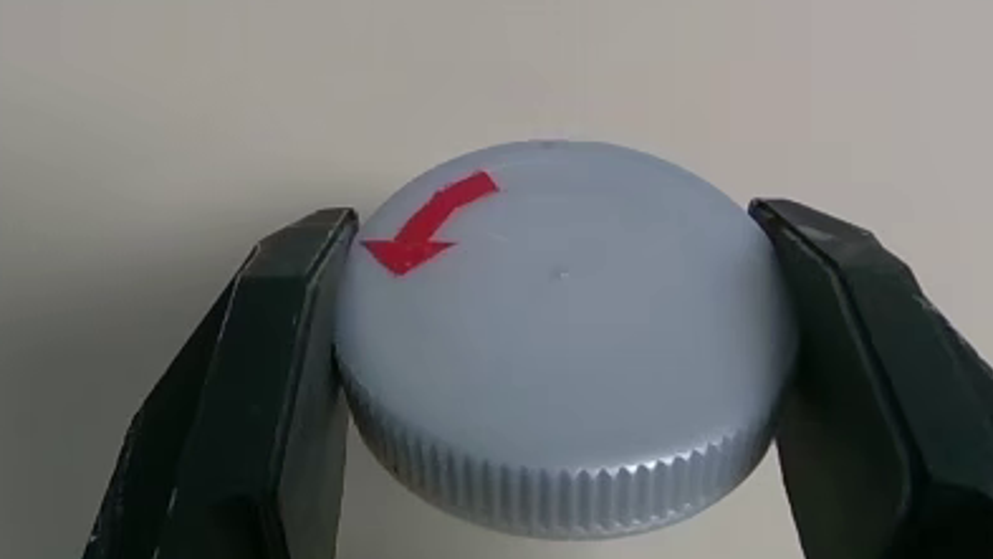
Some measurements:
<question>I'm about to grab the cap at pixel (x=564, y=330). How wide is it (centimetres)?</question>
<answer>4.7 cm</answer>
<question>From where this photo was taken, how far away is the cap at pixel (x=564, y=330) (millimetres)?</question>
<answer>102 mm</answer>
